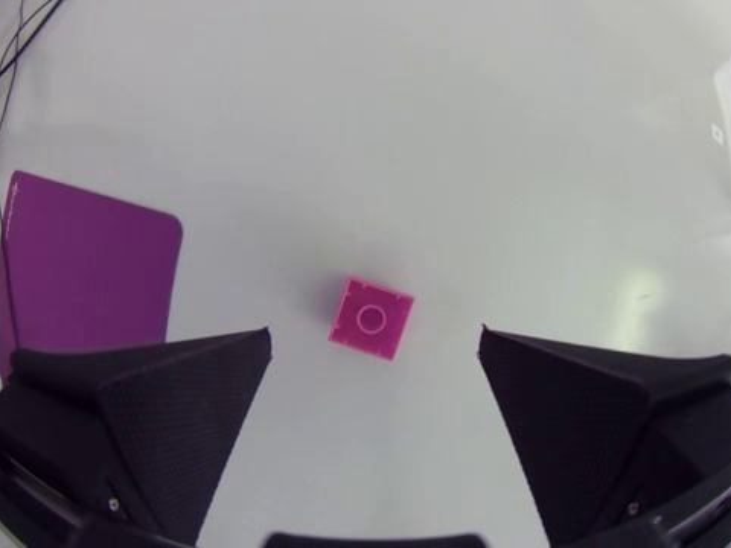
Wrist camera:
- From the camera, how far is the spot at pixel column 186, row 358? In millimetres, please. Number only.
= 63
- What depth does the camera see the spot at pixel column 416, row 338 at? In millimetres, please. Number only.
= 178
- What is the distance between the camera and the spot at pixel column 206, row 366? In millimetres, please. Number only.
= 71
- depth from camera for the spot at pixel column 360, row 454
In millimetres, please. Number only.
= 183
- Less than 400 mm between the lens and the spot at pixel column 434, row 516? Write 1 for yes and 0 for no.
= 1
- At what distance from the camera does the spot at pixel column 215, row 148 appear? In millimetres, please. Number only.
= 181
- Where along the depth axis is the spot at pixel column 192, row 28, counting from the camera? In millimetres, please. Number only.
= 179
